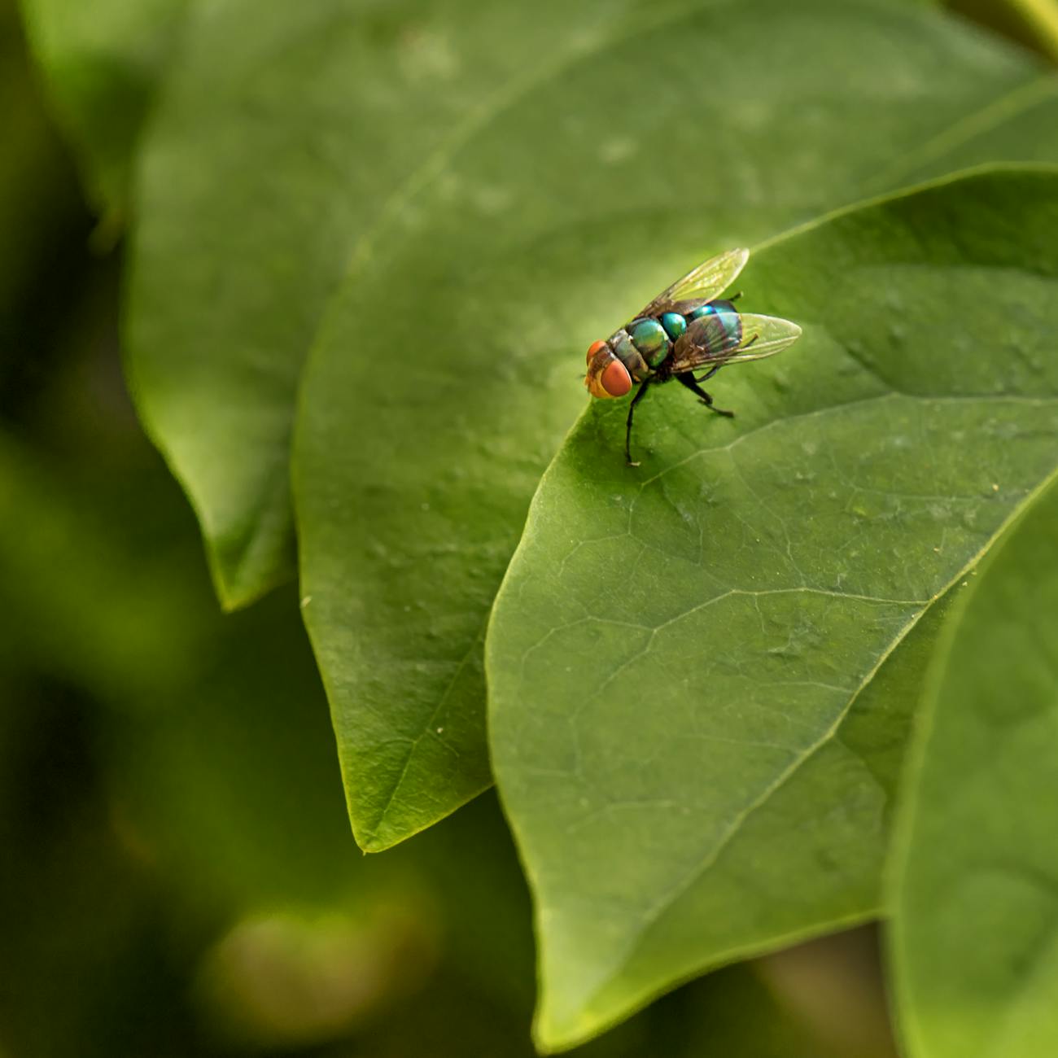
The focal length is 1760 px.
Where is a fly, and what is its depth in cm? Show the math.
Position in the image: (686, 338)
Edge pixels: (588, 390), (787, 320)
Size in pixels = √((787 - 588)² + (390 - 320)²) = 211 px
True size ≈ 1.2 cm
Distance = focal length · true size / size in pixels = 1760 · 1.2 / 211 = 10.0 cm
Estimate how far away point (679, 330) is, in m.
0.102
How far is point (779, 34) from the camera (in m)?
0.123
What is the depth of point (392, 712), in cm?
9.4
